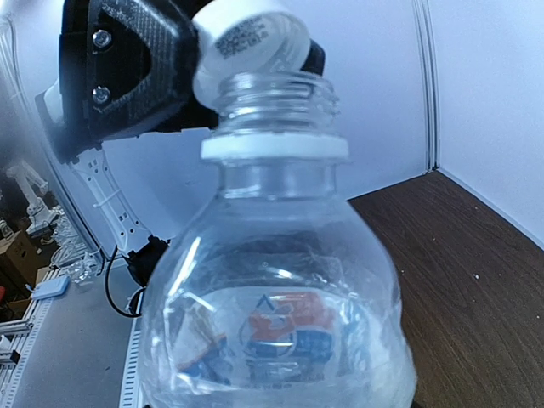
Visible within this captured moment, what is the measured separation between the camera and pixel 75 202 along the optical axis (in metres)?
0.627

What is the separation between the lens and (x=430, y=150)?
2.474 ft

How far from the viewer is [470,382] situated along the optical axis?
275mm

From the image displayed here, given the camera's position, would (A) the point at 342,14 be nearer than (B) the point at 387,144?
Yes

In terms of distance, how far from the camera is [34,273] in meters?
1.996

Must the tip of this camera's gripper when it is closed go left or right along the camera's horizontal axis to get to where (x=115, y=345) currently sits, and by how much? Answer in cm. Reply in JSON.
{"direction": "left", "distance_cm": 32.3}

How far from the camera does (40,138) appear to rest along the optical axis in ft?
1.731

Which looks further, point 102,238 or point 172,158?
point 102,238

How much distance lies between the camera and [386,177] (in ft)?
2.534

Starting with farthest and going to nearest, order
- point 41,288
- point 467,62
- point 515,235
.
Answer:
point 41,288 > point 467,62 > point 515,235

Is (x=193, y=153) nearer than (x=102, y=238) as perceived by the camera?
Yes

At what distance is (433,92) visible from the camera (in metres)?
0.659

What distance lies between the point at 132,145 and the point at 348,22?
0.575m

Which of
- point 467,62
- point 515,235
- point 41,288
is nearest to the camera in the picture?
point 515,235

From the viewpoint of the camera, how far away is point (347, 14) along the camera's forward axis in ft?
1.807

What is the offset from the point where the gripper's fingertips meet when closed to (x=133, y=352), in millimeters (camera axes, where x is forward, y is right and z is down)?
(356, -271, 228)

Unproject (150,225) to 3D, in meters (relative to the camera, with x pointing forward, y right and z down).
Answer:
(0.715, -0.332, 0.062)

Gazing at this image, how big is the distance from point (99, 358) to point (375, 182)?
796 millimetres

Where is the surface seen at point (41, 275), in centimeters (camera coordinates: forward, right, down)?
(128.7, -140.4, 43.9)

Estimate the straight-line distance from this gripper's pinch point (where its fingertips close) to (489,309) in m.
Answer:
0.445

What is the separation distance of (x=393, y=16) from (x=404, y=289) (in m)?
0.620

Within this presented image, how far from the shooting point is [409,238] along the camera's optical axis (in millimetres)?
546

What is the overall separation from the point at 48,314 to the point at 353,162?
3.031ft

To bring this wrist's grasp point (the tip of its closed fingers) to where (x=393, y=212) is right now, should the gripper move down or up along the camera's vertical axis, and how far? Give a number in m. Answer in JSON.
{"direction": "up", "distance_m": 0.030}

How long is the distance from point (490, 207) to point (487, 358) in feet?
1.243

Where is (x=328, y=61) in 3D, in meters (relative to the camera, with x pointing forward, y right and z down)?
(0.597, 0.119, -0.320)

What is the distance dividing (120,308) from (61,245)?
0.531 meters
